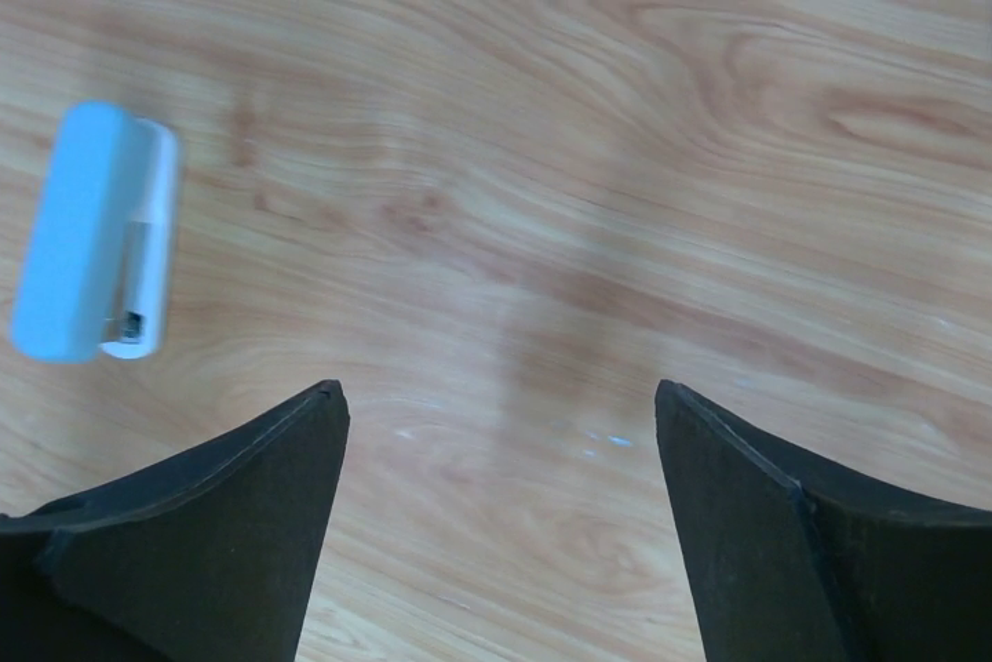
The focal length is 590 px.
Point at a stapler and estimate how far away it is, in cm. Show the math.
Location: (93, 288)
Opposite edges: (81, 361), (123, 108)
Size in pixels = √((123 - 81)² + (361 - 108)²) = 256 px
Real size ≈ 10.1 cm
Depth = focal length · real size / size in pixels = 590 · 10.1 / 256 = 23.3 cm
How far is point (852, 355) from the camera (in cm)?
22.5
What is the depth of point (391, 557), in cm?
26.2
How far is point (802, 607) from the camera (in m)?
0.077
